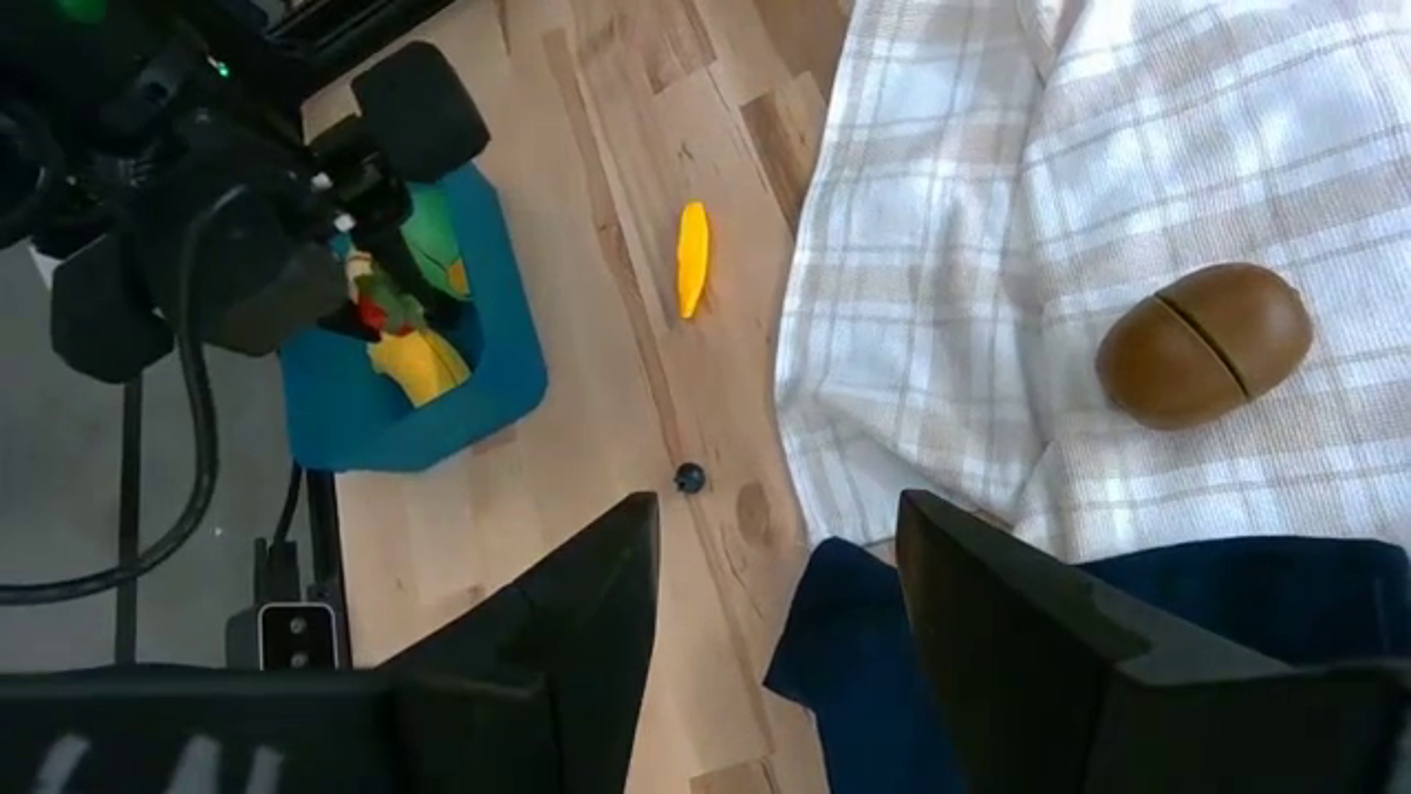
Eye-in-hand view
> How far back from the lens is the brown ball (inches)?
9.4 in
> How wide does the hand have to open to take the brown ball (inches)?
1.8 in
